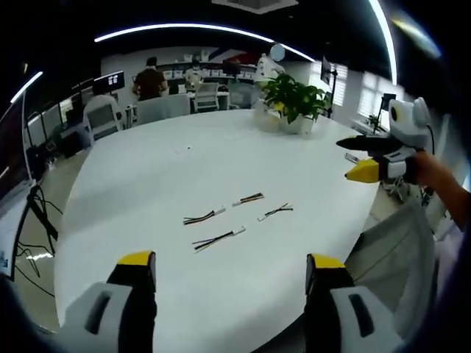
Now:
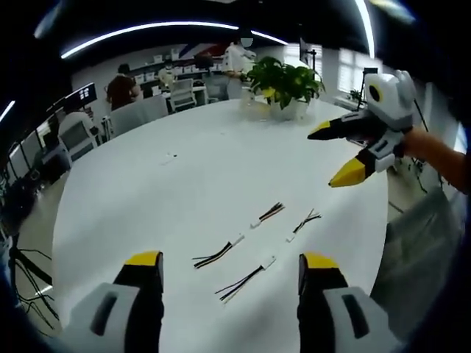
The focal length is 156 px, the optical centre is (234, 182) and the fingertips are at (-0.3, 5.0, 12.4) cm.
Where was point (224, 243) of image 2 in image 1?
[209, 211]
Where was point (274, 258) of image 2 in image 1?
[244, 228]
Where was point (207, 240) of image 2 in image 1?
[197, 207]
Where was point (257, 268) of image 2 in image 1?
[228, 232]
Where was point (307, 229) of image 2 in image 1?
[278, 215]
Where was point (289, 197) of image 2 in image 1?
[270, 191]
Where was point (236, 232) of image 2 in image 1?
[220, 204]
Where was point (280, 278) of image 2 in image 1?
[244, 243]
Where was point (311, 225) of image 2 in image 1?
[282, 214]
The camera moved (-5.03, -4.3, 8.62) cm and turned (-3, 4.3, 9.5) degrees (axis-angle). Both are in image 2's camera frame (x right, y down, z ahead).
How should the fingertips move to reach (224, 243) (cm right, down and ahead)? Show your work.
In image 1: (209, 211)
Lens distortion: too large to triangulate
Estimated depth ≈ 23.6 cm
Right of the camera ≈ -1.6 cm
Down from the camera ≈ 9.9 cm
From the fingertips = (right, down, depth) - fingertips = (-1.6, 9.9, 23.6) - (-0.3, 5.0, 12.4) = (-1.3, 4.9, 11.2) cm
Between the fingers? no
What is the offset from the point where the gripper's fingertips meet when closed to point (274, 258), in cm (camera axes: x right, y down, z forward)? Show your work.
In image 1: (244, 228)
Lens distortion: too large to triangulate
Estimated depth ≈ 21.0 cm
Right of the camera ≈ 6.1 cm
Down from the camera ≈ 11.5 cm
From the fingertips = (right, down, depth) - fingertips = (6.1, 11.5, 21.0) - (-0.3, 5.0, 12.4) = (6.4, 6.5, 8.6) cm
Between the fingers? no
